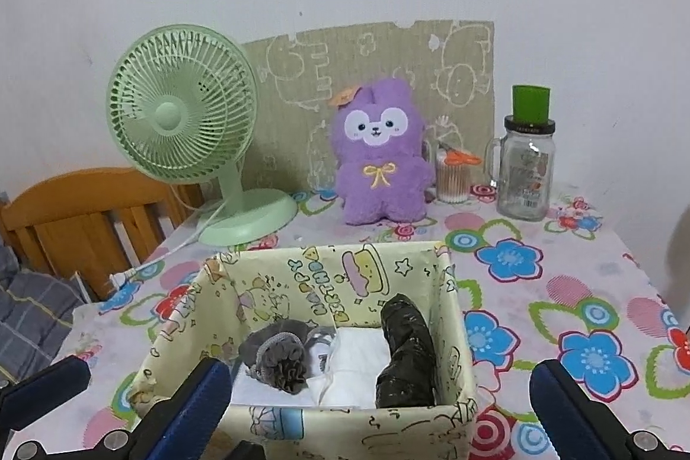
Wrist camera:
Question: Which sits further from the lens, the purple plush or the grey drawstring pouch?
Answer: purple plush

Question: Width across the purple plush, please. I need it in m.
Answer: 0.130

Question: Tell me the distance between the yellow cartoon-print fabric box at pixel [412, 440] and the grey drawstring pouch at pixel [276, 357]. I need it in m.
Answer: 0.137

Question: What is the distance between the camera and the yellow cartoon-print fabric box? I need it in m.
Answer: 0.162

